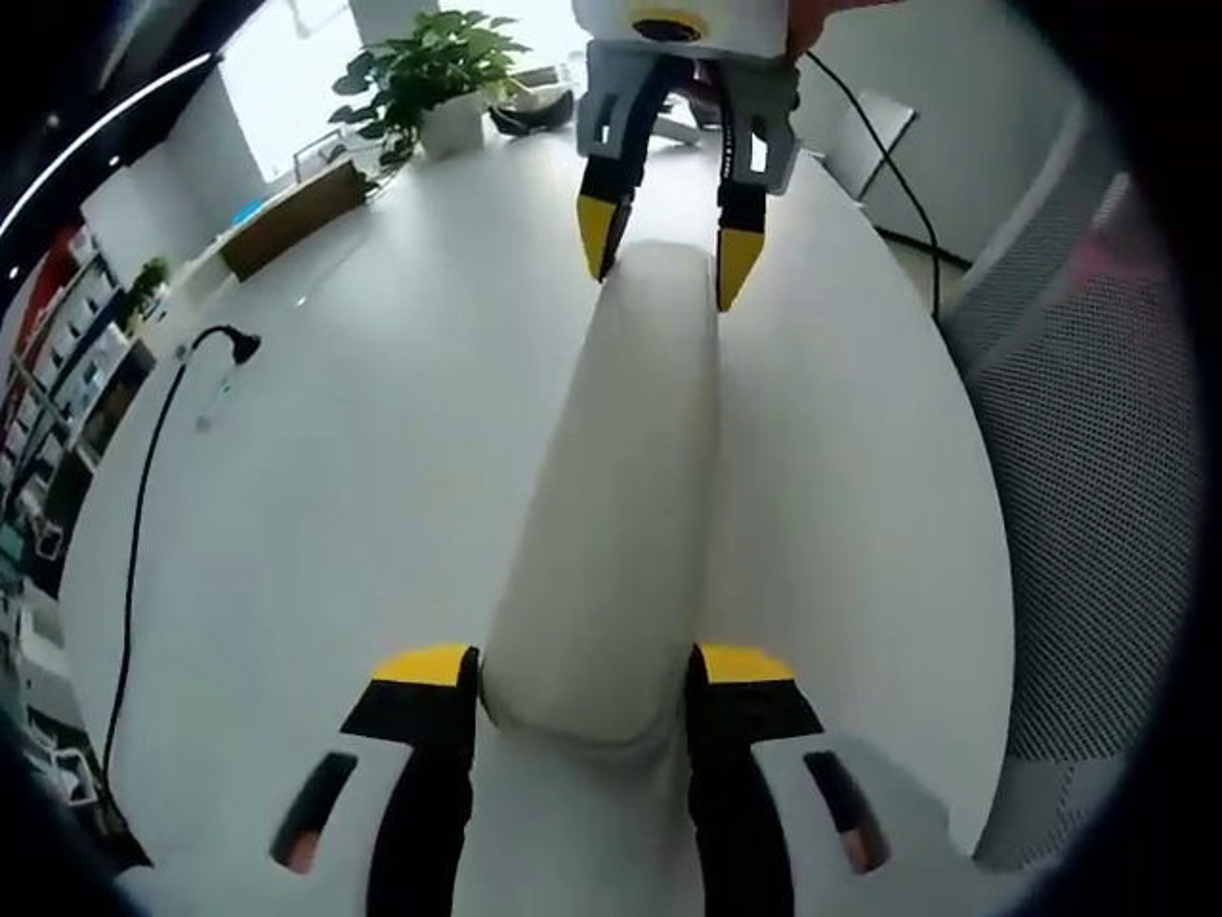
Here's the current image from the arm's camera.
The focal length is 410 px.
1. Is the long cream-white cutlery case more than 9.9 centimetres in width?
no
2. If you measured from the camera, would the long cream-white cutlery case or the wooden box be closer?
the long cream-white cutlery case
3. Tell me the distance from the viewpoint to the white table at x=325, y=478. [cm]
approximately 18.5 centimetres
